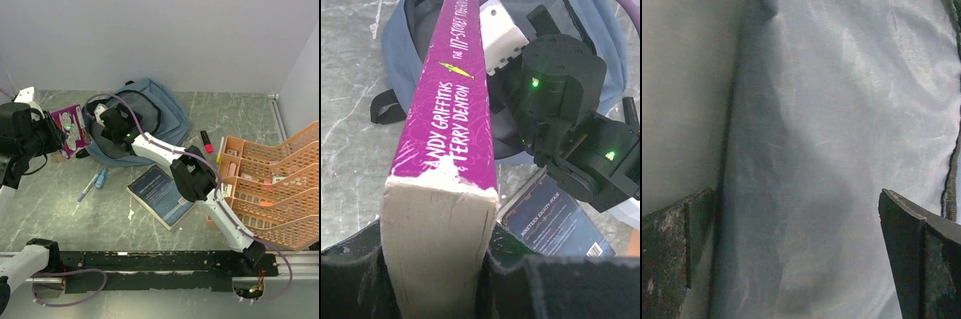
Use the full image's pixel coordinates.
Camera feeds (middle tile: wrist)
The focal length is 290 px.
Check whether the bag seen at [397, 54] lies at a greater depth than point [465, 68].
yes

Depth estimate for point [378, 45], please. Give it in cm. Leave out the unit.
43.3

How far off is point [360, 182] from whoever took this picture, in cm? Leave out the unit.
39.9

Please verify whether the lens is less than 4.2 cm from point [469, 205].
no

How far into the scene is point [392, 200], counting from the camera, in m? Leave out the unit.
0.060

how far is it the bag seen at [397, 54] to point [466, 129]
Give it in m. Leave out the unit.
0.359

